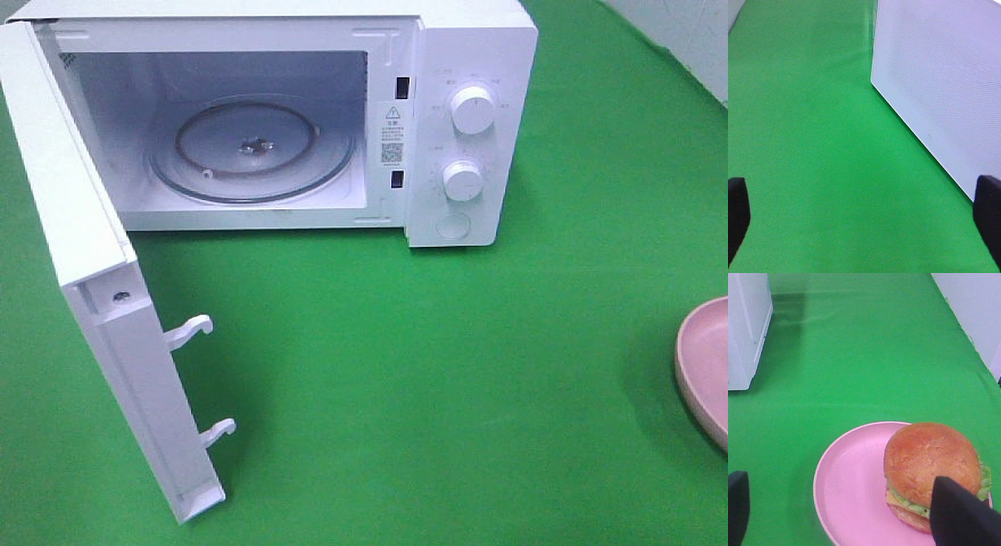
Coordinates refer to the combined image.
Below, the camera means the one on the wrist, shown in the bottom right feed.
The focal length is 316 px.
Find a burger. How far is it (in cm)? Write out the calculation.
Position in the image: (929, 462)
Opposite edges: (885, 498), (973, 447)
Size in the image = sqrt((973 - 885)^2 + (498 - 447)^2) = 102 px
Real size ≈ 11.2 cm
Depth = focal length * real size / size in the image = 316 * 11.2 / 102 = 34.7 cm
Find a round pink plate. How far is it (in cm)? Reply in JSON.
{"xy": [849, 494], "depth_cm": 39.3}
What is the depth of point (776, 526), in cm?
37.5
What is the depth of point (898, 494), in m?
0.346
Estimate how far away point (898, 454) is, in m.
0.341
